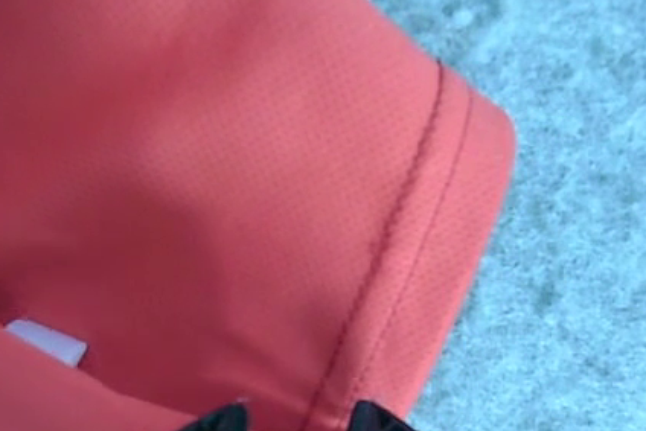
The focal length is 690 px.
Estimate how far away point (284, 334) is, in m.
0.140
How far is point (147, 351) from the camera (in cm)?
14.1
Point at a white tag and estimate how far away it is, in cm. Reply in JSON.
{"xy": [47, 343], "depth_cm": 14.1}
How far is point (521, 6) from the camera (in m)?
0.143
